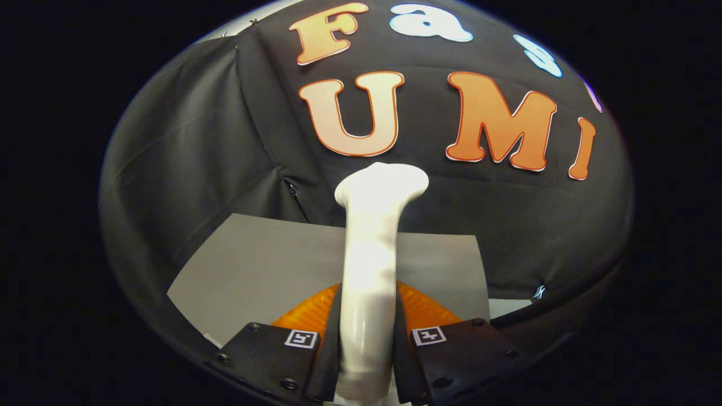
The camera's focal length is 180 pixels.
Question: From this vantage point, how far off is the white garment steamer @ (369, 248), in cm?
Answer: ~12.1 cm.

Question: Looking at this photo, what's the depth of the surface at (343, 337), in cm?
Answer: ~7.9 cm.

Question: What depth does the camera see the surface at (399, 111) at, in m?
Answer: ~0.425 m.

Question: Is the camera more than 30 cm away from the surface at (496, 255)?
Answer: Yes.

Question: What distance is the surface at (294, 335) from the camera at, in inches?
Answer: ~2.4 in.

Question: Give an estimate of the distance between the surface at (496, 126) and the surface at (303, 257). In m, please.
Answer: ~0.553 m.

